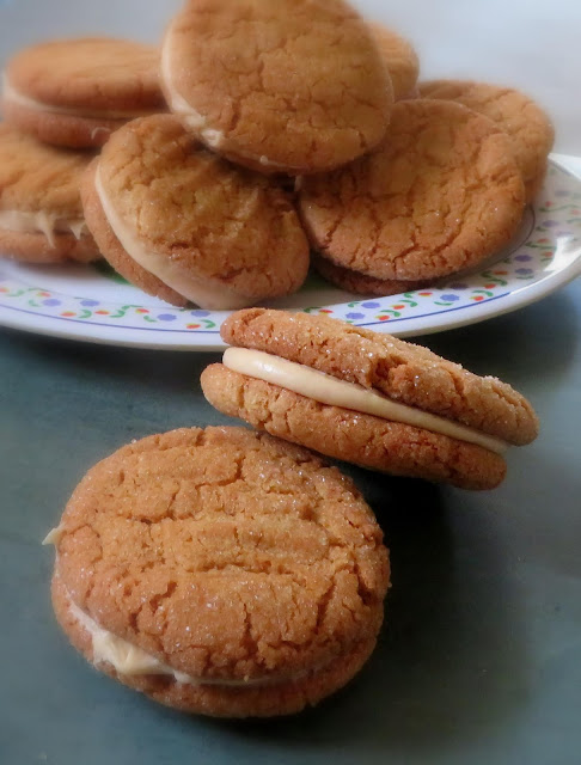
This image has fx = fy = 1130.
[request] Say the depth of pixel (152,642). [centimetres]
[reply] 19.8 centimetres
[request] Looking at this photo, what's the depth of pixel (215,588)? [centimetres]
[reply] 20.3 centimetres
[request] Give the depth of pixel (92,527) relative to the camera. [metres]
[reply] 0.218 metres
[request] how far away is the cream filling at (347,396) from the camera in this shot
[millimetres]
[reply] 224 millimetres
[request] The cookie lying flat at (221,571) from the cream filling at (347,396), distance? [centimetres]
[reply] 4.3 centimetres
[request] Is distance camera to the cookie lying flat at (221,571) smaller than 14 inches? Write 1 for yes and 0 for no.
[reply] 1
